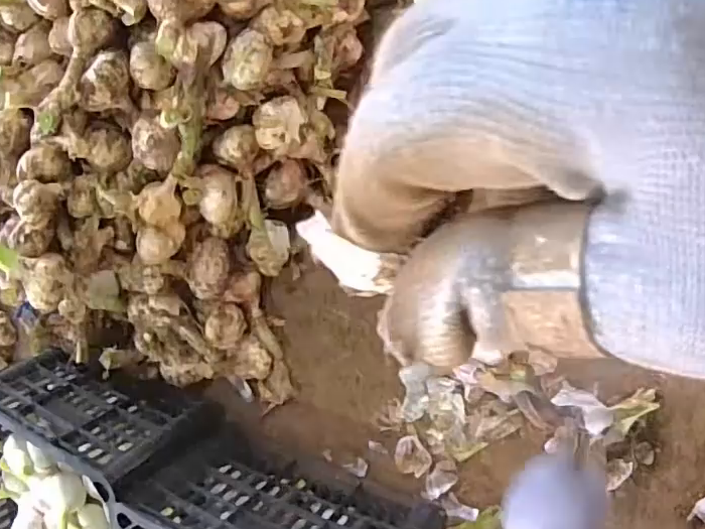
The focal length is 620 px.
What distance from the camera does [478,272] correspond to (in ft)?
0.308

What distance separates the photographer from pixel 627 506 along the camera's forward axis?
1.868ft

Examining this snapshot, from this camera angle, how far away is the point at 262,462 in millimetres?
698

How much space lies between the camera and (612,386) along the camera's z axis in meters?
0.546

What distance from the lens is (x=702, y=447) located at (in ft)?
1.728

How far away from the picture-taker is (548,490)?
1.514 feet

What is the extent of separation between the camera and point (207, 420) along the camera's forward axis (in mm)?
730

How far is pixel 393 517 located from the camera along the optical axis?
2.066 feet
